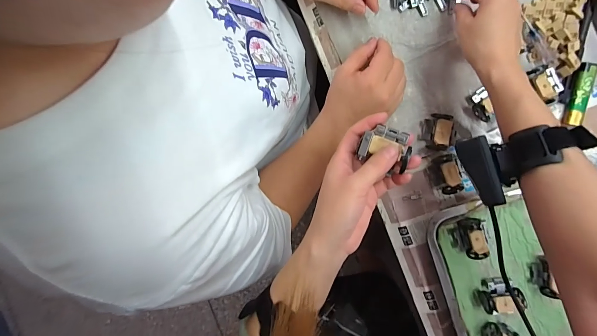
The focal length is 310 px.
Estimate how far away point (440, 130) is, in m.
0.394
